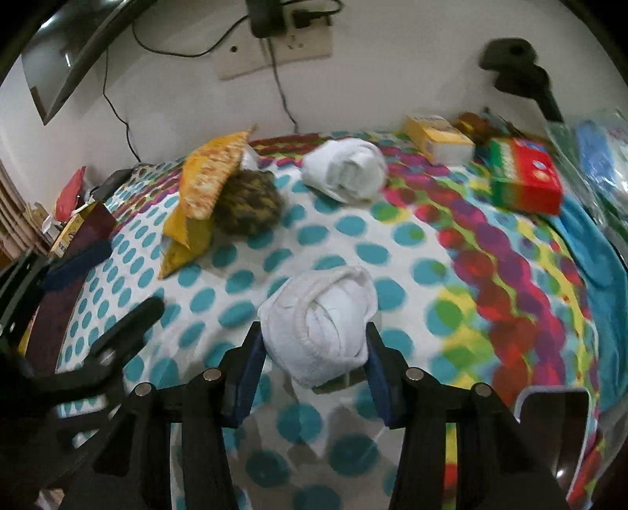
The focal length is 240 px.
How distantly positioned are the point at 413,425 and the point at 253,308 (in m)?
0.125

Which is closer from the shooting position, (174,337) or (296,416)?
(296,416)

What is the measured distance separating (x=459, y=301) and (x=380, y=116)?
264 millimetres

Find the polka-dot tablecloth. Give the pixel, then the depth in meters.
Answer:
(243,283), 0.173 meters

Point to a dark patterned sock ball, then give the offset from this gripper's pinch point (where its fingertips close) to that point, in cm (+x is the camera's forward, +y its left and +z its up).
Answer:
(247, 204), offset (4.2, 5.0, 8.2)

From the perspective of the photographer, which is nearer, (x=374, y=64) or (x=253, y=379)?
(x=253, y=379)

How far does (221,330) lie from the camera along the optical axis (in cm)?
15.1

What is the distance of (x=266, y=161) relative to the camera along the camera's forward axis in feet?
0.929

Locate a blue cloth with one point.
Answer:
(589, 243)

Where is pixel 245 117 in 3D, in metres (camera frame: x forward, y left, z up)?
(0.318, 0.106, 0.232)

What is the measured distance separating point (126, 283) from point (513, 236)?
1.233 ft

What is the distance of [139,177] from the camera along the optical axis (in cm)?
40.6

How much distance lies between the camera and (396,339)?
0.415 feet

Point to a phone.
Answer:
(554, 420)

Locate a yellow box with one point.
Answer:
(438, 137)

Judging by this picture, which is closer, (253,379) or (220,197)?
(253,379)

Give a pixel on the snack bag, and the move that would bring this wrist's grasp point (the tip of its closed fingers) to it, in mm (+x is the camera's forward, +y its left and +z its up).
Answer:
[208, 177], offset (0, 64, 90)

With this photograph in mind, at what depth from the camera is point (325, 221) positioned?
0.193m

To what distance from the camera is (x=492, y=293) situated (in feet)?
0.418

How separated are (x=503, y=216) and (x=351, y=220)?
14.0 cm

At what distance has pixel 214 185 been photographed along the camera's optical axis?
0.125 meters

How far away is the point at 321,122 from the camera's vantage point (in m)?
0.303

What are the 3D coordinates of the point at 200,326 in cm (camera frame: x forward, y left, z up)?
(15.6, 8.0, -4.3)
